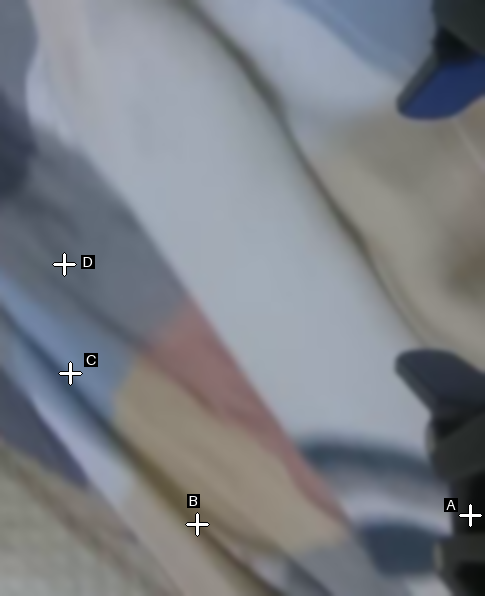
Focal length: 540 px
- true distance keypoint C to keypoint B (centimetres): 21.6
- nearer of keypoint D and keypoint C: keypoint D
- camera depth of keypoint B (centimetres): 55.6
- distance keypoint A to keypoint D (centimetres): 38.0
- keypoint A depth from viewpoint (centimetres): 8.3
